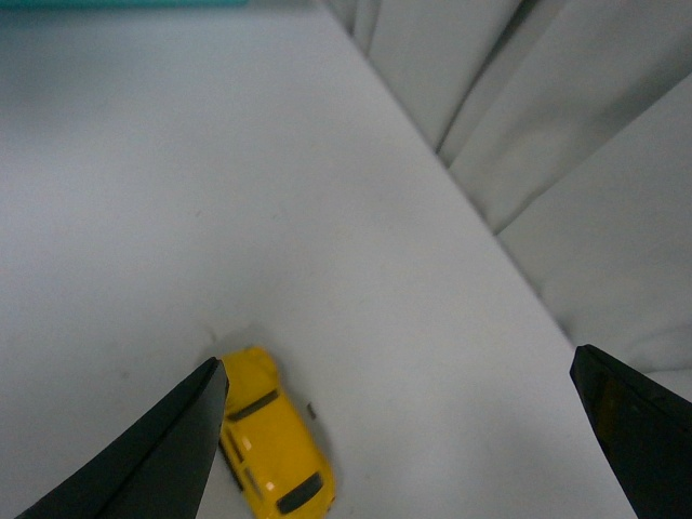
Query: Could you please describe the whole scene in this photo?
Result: A small yellow toy car sits on a plain, pale surface, partly hidden behind a dark gripper finger. Another dark finger shows at the right edge, and light grey fabric hangs in folds beyond the edge of the surface. Part of a teal object is just visible at the top left.
Query: Estimate the distance from the camera to the toy at (270,442). No need to be exact. Answer in a sentence.
Result: The toy at (270,442) sits about 21 centimeters away.
Query: Please report the distance between the lens and the point at (532,292). No need to be exact. Tell me briefly.
Result: Roughly 38 centimeters from the viewpoint.
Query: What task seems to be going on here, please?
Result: The gripper seems to be moving near a small toy car, perhaps to pick it up or having just put it down.
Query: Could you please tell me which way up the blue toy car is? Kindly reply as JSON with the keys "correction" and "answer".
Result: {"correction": "The toy car is yellow, not blue.", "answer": "It is upright, with its roof facing up."}
Query: Find which of the point at (661,475) and the point at (274,319) lies farther from the camera. Answer in a sentence.
Result: I think the point at (274,319).
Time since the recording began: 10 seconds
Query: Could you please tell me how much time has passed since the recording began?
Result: 10 seconds have passed since the recording began.
Query: need distance the point at (222,203) to the toy at (270,442)
No need to be exact. Answer in a sentence.
Result: It comes to 19 centimeters.
